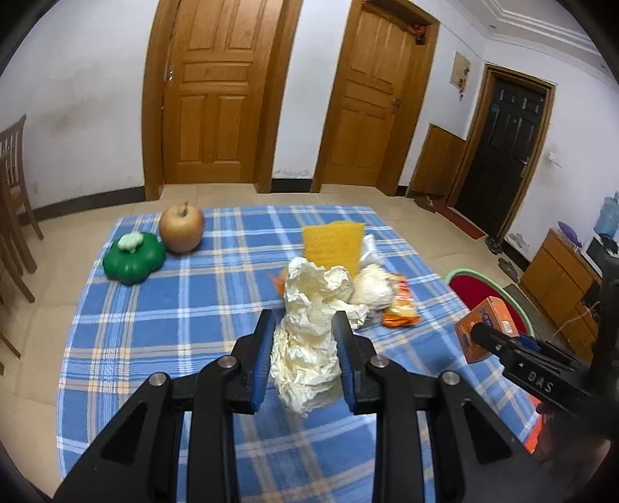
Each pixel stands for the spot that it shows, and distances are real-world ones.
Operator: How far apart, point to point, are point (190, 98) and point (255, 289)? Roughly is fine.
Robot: Approximately 6 ft.
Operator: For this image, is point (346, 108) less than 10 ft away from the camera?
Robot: yes
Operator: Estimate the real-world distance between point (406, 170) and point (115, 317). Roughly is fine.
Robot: About 8 ft apart.
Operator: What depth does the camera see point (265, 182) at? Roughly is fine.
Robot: Around 6 ft.
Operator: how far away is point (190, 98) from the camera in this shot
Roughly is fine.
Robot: 4 ft.
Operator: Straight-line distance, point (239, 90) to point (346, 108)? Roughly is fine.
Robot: My estimate is 3 ft.
